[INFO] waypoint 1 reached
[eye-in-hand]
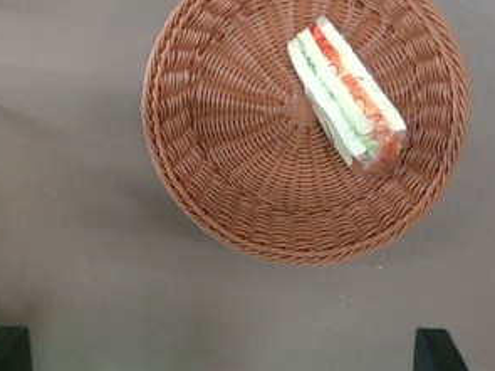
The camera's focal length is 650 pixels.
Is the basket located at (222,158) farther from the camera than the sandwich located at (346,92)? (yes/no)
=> Yes.
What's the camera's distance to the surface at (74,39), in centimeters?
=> It's 63.8 centimetres away.
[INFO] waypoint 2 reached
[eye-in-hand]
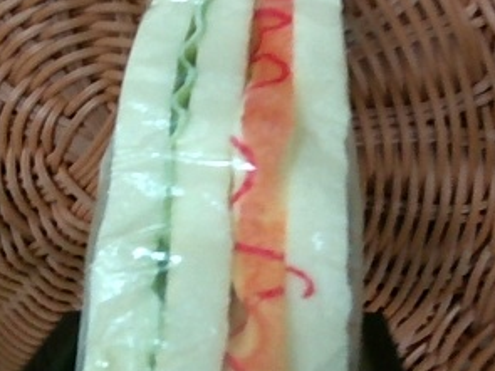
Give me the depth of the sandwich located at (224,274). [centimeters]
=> It's roughly 12.5 centimetres from the lens.
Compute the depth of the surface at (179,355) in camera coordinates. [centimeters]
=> I'd estimate 11.9 centimetres.
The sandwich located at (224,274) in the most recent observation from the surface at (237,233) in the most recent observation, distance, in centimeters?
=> 0.8 centimetres or so.
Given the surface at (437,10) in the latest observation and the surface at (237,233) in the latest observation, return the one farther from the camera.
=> the surface at (437,10) in the latest observation
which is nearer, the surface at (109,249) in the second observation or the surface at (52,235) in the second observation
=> Pretty sure it's the surface at (109,249) in the second observation.
